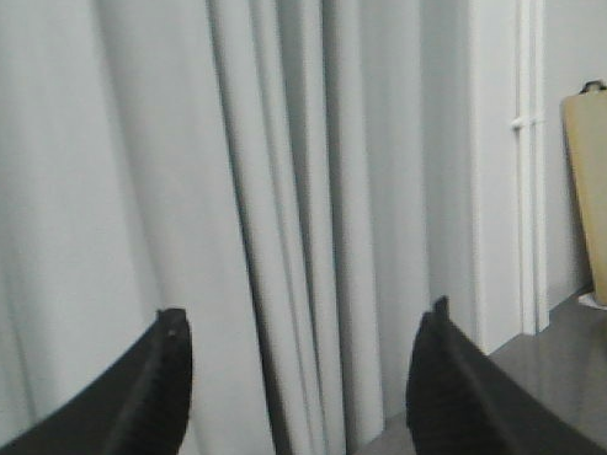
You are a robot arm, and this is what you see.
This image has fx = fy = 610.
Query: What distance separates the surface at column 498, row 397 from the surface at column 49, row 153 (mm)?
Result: 449 mm
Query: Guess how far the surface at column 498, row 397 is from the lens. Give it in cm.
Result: 9 cm
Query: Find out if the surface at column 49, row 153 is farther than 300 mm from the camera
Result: yes
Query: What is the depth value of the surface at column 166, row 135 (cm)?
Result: 56 cm
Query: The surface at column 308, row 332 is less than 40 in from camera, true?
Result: yes
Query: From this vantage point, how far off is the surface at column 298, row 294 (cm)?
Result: 67 cm
